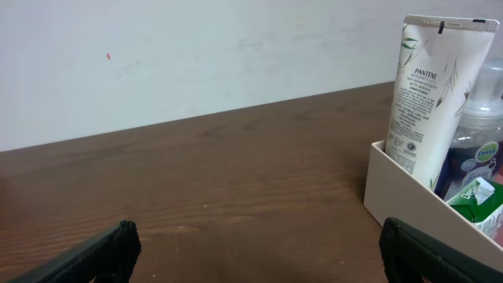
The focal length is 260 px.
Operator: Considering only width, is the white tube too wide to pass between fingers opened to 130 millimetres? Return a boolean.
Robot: False
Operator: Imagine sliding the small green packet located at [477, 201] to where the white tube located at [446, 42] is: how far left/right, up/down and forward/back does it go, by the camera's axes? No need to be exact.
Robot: Left 45 millimetres, up 124 millimetres, back 25 millimetres
